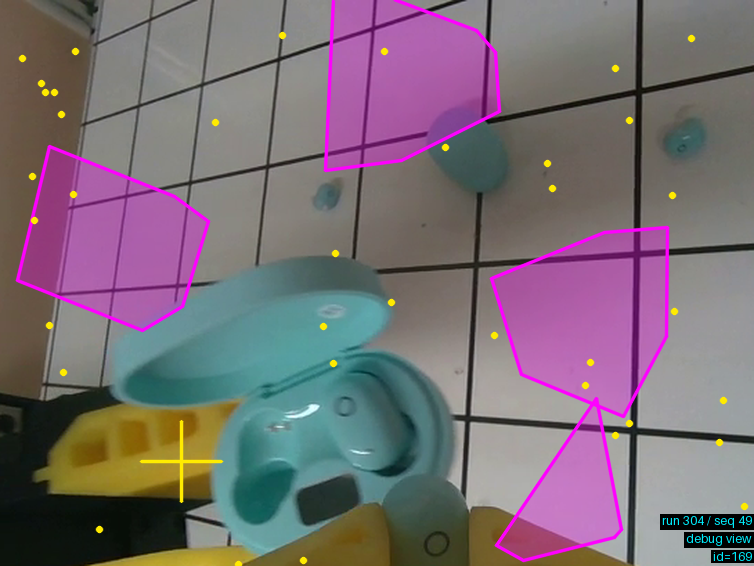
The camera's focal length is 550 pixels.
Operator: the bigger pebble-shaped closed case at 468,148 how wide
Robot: 0.042 m
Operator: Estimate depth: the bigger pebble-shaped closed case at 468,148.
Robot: 0.348 m
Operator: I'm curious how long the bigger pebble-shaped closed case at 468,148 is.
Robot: 0.062 m
